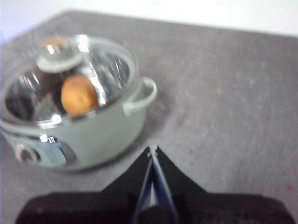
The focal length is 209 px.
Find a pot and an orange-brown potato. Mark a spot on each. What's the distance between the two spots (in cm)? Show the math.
Pot: pixel (98, 131), depth ≈ 30.3 cm
Orange-brown potato: pixel (80, 94), depth ≈ 36.4 cm
Difference across the image ≈ 7.5 cm
Depth difference = 36.4 − 30.3 = 6.1 cm
Straight-line distance = √(difference across the image² + depth difference²) = √(7.5² + 6.1²) = 9.7 cm
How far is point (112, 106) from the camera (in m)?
0.296
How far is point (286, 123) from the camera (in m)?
0.412
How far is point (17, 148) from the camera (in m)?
0.295
